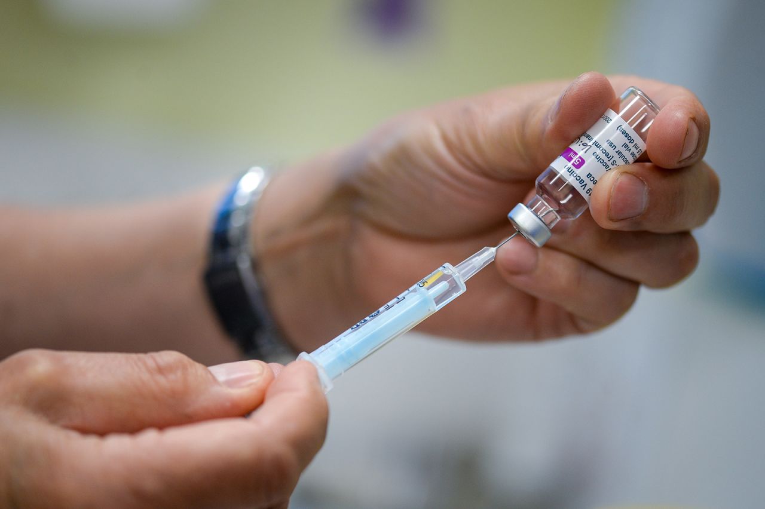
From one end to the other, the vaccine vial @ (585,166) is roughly 48 millimetres.
